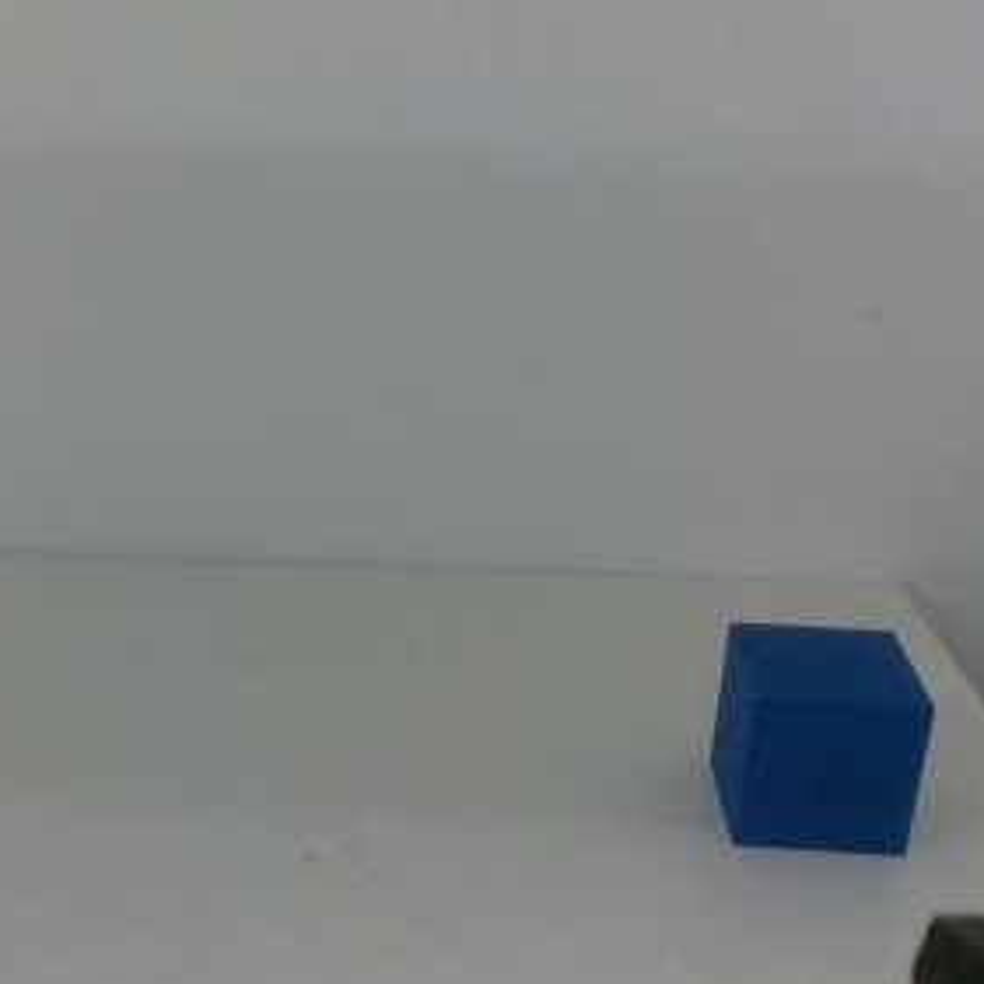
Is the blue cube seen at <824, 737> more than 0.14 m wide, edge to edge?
no

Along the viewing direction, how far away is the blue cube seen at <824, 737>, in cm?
Roughly 46.7 cm.

